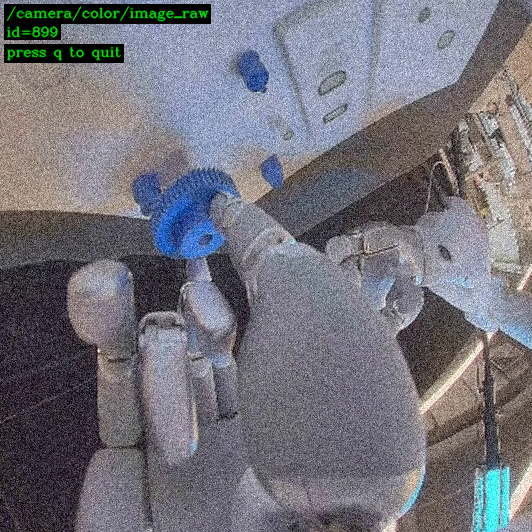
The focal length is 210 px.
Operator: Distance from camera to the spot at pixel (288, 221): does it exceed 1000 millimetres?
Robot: no
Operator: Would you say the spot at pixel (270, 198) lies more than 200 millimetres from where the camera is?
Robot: yes
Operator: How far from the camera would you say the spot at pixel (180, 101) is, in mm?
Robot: 104 millimetres
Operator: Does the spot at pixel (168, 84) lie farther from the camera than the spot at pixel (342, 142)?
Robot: no
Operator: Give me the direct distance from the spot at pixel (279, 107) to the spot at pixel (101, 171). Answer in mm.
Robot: 135 millimetres
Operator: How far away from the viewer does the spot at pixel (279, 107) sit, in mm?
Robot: 148 millimetres
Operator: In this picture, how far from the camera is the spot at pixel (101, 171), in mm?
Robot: 106 millimetres
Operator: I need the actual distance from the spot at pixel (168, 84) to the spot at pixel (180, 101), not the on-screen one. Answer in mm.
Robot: 14 millimetres
